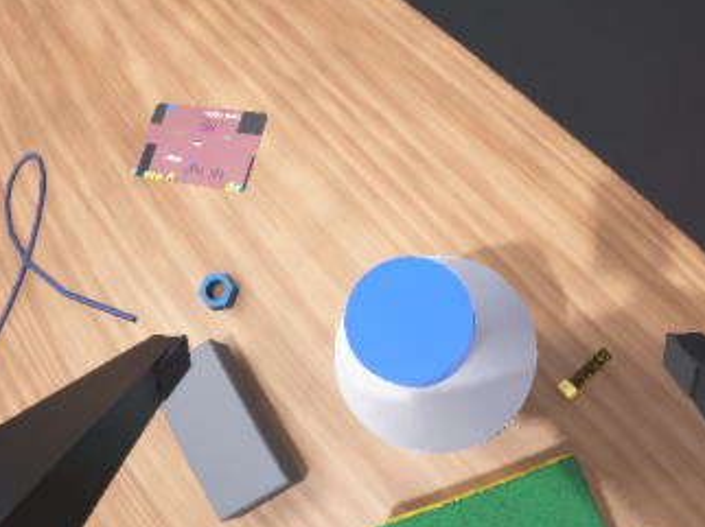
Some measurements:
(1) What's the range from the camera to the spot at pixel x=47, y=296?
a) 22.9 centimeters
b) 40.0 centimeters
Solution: b
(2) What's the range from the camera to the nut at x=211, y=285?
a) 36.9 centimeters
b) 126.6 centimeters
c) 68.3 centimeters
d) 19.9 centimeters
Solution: a
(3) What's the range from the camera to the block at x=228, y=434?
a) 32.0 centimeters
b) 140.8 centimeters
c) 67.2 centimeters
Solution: a
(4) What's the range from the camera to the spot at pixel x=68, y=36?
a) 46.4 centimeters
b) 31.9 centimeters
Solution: a
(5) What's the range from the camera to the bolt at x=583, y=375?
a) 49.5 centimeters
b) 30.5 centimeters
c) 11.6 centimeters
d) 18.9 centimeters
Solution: b
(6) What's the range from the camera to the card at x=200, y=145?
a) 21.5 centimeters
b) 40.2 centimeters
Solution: b
